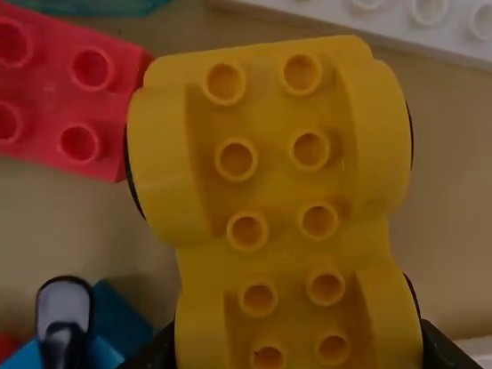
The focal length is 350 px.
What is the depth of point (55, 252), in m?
0.103
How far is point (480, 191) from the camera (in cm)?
11.3
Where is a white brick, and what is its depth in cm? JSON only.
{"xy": [460, 35], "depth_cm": 9.3}
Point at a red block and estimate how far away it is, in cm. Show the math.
Location: (103, 111)
Edges: (44, 165), (75, 25)
Size in pixels = √((75 - 44)² + (165 - 25)²) = 143 px
Physical size ≈ 3.1 cm
Distance = focal length · physical size / size in pixels = 350 · 3.1 / 143 = 7.6 cm
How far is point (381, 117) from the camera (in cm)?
6.8
